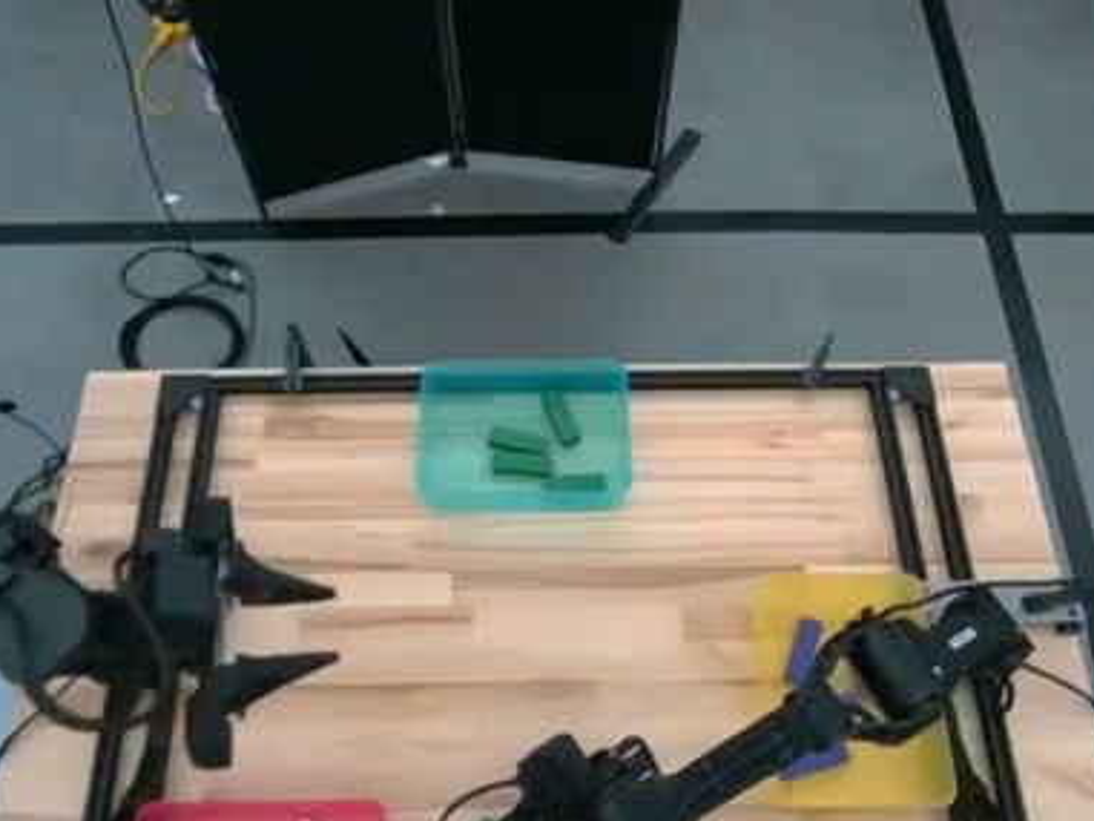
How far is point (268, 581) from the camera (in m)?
0.653
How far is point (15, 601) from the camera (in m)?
0.524
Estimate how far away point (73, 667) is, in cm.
59.9
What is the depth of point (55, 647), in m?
0.522
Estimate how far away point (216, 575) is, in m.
0.656
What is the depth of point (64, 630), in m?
0.525
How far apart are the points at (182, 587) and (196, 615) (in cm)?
2.0
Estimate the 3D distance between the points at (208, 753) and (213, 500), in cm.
18.1
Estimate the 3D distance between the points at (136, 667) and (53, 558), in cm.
8.9
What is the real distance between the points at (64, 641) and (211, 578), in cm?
13.5
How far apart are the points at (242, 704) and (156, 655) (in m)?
0.064
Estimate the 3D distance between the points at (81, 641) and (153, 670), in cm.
6.4
